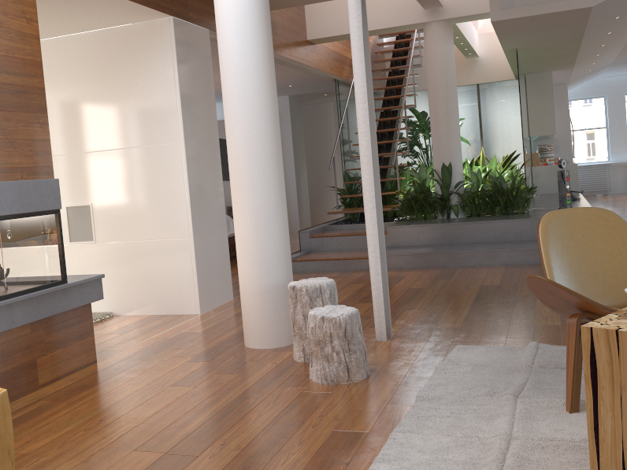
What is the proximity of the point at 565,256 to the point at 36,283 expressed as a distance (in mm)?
2663

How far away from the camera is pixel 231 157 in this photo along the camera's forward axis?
4.10 metres

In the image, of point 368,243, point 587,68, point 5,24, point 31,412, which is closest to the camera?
point 31,412

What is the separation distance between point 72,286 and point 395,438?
216 cm

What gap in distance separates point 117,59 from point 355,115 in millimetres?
5620

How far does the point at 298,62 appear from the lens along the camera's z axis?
7860mm

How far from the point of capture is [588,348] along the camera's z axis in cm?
198

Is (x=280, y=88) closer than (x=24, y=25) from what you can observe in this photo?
No

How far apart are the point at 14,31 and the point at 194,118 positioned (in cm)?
196

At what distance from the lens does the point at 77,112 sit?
18.2ft

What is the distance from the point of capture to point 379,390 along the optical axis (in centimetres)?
320

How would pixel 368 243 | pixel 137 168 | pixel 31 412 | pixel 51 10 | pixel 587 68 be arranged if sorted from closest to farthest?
pixel 31 412 < pixel 368 243 < pixel 51 10 < pixel 137 168 < pixel 587 68

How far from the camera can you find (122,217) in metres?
5.51

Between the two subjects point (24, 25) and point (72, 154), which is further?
point (72, 154)

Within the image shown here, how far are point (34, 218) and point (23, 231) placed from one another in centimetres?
11

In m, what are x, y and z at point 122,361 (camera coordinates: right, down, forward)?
(-1.12, 0.74, 4.11)

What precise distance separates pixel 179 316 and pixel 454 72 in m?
4.34

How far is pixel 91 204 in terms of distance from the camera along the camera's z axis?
5.59 metres

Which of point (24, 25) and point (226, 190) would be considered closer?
point (24, 25)

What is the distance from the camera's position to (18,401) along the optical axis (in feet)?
11.4

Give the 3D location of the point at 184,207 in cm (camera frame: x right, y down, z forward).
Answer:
(-99, -21, 533)

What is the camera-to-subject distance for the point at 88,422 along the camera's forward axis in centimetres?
309

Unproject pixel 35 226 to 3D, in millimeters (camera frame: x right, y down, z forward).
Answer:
(-1480, -46, 3687)
